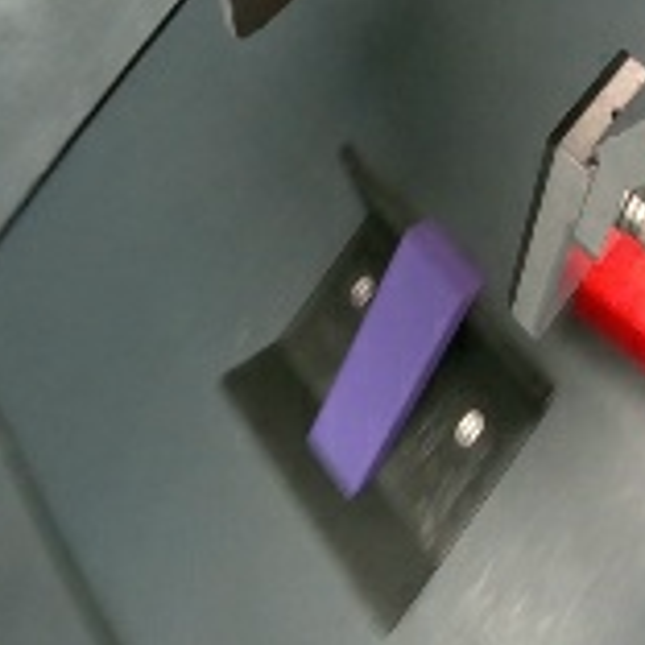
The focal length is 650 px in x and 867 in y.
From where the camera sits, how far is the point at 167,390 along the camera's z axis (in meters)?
0.375

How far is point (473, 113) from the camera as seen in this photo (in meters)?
0.347

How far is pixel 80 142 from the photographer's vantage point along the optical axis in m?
0.415

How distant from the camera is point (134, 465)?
37.4 cm

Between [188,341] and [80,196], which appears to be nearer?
[188,341]

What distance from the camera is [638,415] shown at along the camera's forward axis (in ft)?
0.998

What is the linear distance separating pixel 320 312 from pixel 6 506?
0.637 feet

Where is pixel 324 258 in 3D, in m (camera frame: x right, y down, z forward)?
(0.001, -0.027, 0.359)

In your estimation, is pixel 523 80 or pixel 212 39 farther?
pixel 212 39

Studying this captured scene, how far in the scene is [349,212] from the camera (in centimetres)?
35.9

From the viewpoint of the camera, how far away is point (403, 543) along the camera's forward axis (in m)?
0.314

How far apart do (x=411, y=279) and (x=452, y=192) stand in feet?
0.310

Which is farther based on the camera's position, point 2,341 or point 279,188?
point 2,341

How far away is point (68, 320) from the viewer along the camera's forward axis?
1.308 ft

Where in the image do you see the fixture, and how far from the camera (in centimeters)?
(316, 403), 33.8 centimeters

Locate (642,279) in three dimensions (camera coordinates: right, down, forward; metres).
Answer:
(0.136, -0.014, 0.265)

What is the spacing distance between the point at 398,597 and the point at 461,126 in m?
0.186

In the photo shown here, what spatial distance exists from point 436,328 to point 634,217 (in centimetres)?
16.1
